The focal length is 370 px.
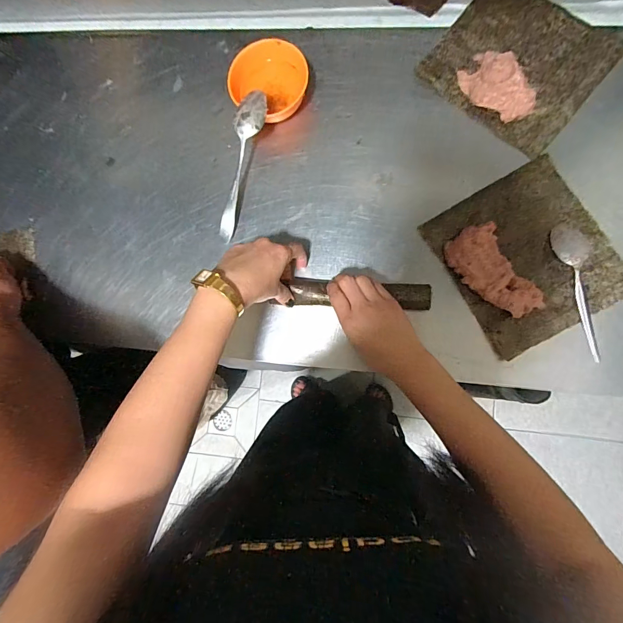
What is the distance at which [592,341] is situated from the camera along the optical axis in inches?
17.46

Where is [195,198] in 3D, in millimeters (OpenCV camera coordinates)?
(-167, -164, 532)

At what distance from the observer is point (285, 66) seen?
491 millimetres

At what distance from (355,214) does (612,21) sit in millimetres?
414

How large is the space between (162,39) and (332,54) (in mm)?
257

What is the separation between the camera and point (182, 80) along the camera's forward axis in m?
0.545

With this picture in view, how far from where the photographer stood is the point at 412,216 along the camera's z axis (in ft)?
1.605

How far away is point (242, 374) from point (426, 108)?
1.035 metres

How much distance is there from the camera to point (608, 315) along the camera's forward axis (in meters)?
0.445

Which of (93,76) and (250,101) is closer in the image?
(250,101)

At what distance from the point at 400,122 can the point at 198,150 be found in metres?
0.290

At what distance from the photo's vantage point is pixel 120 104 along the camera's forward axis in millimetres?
555

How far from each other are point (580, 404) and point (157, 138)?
55.47 inches

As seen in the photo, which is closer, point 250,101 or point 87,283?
point 250,101

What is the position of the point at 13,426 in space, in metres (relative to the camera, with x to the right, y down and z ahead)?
(-0.252, 0.097, 0.310)

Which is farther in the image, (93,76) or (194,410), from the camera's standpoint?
(93,76)

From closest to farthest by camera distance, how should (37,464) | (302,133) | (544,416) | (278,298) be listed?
1. (37,464)
2. (278,298)
3. (302,133)
4. (544,416)

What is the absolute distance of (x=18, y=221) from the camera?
21.96 inches

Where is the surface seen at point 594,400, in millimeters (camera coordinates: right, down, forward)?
(920, 288, 1193)

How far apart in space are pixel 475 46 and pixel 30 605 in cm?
71.0

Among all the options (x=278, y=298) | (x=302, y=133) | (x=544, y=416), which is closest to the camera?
(x=278, y=298)

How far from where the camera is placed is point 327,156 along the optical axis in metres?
0.507

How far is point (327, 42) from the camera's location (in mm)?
520
